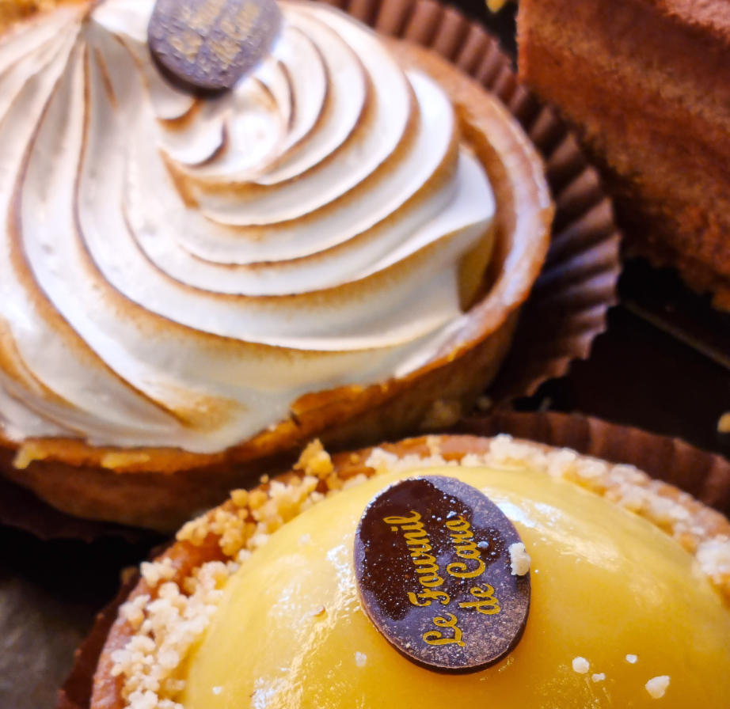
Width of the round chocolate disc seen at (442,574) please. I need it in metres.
0.027 m
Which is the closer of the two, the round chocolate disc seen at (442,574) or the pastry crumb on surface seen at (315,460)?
the round chocolate disc
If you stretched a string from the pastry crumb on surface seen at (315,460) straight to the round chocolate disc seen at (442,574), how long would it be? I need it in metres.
0.036 m
